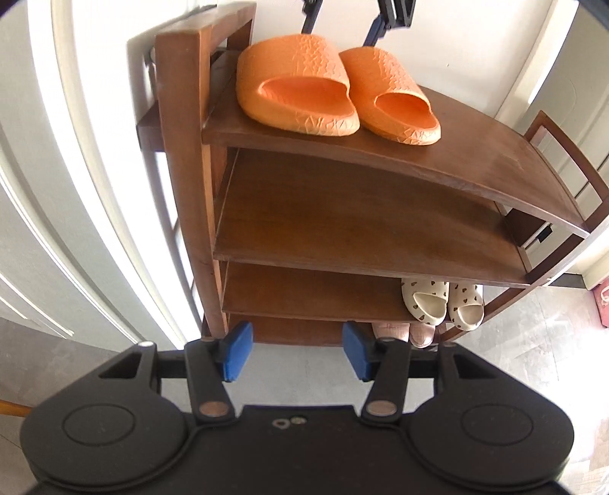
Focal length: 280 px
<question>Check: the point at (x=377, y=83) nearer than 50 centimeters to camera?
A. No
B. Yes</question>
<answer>B. Yes</answer>
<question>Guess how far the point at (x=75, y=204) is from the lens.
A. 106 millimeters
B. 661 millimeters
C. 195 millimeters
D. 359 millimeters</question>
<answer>C. 195 millimeters</answer>
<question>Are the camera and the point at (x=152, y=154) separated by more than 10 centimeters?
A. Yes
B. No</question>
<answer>A. Yes</answer>
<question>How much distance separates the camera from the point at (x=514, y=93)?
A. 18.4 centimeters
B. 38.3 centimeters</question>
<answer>B. 38.3 centimeters</answer>
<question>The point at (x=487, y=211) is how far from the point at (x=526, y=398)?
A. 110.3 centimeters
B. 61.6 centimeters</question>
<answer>B. 61.6 centimeters</answer>
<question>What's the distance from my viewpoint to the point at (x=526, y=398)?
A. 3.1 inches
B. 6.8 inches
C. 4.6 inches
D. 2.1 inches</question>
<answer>D. 2.1 inches</answer>
